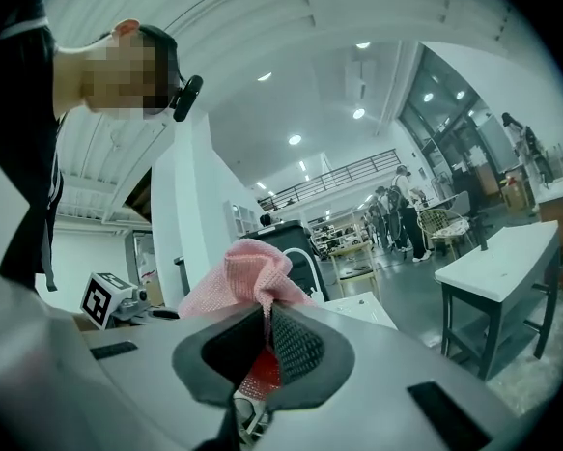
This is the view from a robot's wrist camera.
> I'd like the distance from the camera to the point at (198, 318).
A) 14.0 cm B) 6.4 cm
B
> Find the distance between the point at (370, 275) and the camera.
A) 13.4 cm B) 122.3 cm C) 28.0 cm D) 58.5 cm
B
> The point at (183, 153) — depth?
A) 88.8 cm B) 43.0 cm
A
